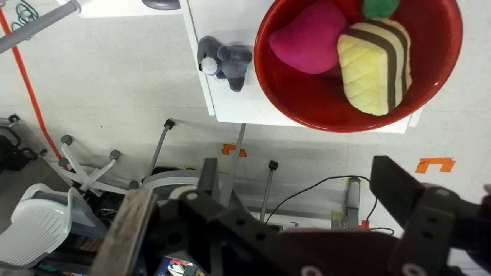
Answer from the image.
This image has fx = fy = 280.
Length of the yellow plush toy at (x=374, y=43)? No need to be exact. Taking its longest dimension, the yellow plush toy at (x=374, y=43) measures about 8 centimeters.
Please report the distance between the lens and the yellow plush toy at (x=374, y=43). No need to be exact. The yellow plush toy at (x=374, y=43) is at a depth of 21 centimeters.
